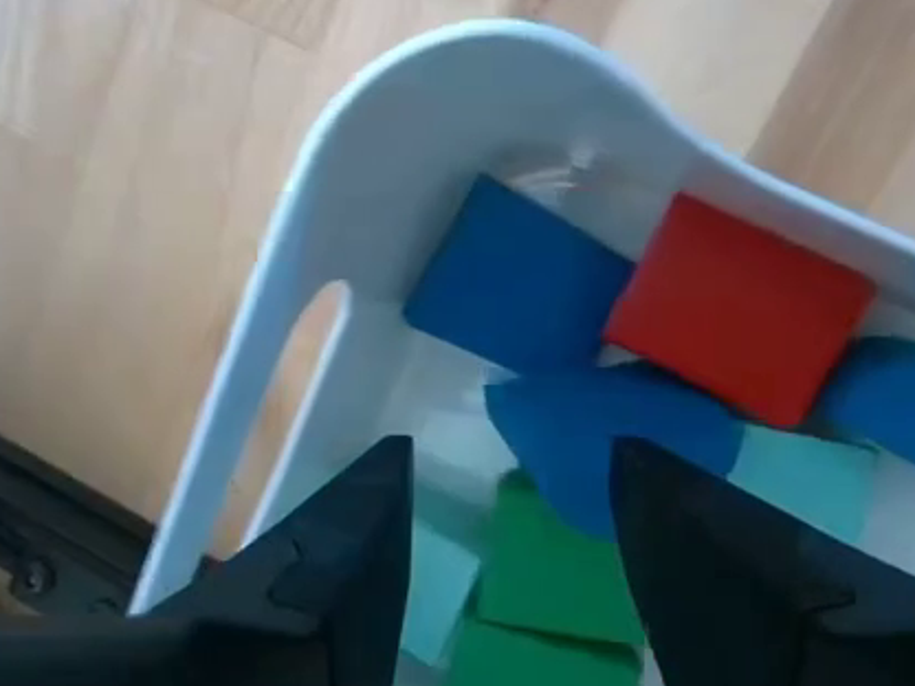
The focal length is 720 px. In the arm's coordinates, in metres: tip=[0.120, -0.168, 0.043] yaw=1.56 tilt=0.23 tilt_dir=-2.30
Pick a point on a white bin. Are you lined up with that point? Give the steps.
White bin: pixel (484, 91)
Where the gripper would land: (518, 415)
Offset right in the image ≈ -0.004 m
Offset up in the image ≈ 0.055 m
Image right, in the arm's axes = (cos(yaw), sin(yaw)) = (cos(1.56), sin(1.56)) = (0.011, 1.000)
Image up, in the arm's axes = (-sin(yaw), cos(yaw)) = (-1.000, 0.011)
Move = offset right × image right + offset up × image up = -0.004 × (0.011, 1.000) + 0.055 × (-1.000, 0.011) = (-0.055, -0.003) m
New position = tip + move = (0.120, -0.168) + (-0.055, -0.003) = (0.065, -0.171) m
Distance to move = √((-0.055)² + (-0.003)²) = 0.055 m
Lined up (within 0.02 m)? 0.055 ≥ 0.02, so no
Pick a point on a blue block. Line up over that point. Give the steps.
Blue block: pixel (524, 282)
Where the gripper would land: (518, 415)
Offset right in the image ≈ 0.000 m
Offset up in the image ≈ 0.025 m
Image right, in the arm's axes = (cos(yaw), sin(yaw)) = (cos(1.56), sin(1.56)) = (0.011, 1.000)
Image up, in the arm's axes = (-sin(yaw), cos(yaw)) = (-1.000, 0.011)
Move = offset right × image right + offset up × image up = 0.000 × (0.011, 1.000) + 0.025 × (-1.000, 0.011) = (-0.025, 0.000) m
New position = tip + move = (0.120, -0.168) + (-0.025, 0.000) = (0.095, -0.168) m
Distance to move = √((-0.025)² + 0.000²) = 0.025 m
Lined up before the move (within 0.02 m)? 0.025 ≥ 0.02, so no
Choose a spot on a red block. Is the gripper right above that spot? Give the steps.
Red block: pixel (737, 308)
Where the gripper would land: (518, 415)
Offset right in the image ≈ 0.038 m
Offset up in the image ≈ 0.022 m
Image right, in the arm's axes = (cos(yaw), sin(yaw)) = (cos(1.56), sin(1.56)) = (0.011, 1.000)
Image up, in the arm's axes = (-sin(yaw), cos(yaw)) = (-1.000, 0.011)
Move = offset right × image right + offset up × image up = 0.038 × (0.011, 1.000) + 0.022 × (-1.000, 0.011) = (-0.022, 0.038) m
New position = tip + move = (0.120, -0.168) + (-0.022, 0.038) = (0.098, -0.130) m
Distance to move = √((-0.022)² + 0.038²) = 0.044 m
Lined up (within 0.02 m)? 0.044 ≥ 0.02, so no
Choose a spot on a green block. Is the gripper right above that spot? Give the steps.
Green block: pixel (533, 682)
Where the gripper would land: (518, 415)
Offset right in the image ≈ 0.004 m
Offset up in the image ≈ -0.062 m
Image right, in the arm's axes = (cos(yaw), sin(yaw)) = (cos(1.56), sin(1.56)) = (0.011, 1.000)
Image up, in the arm's axes = (-sin(yaw), cos(yaw)) = (-1.000, 0.011)
Move = offset right × image right + offset up × image up = 0.004 × (0.011, 1.000) + (-0.062) × (-1.000, 0.011) = (0.062, 0.003) m
New position = tip + move = (0.120, -0.168) + (0.062, 0.003) = (0.182, -0.165) m
Distance to move = √(0.062² + 0.003²) = 0.062 m
Lined up (within 0.02 m)? 0.062 ≥ 0.02, so no
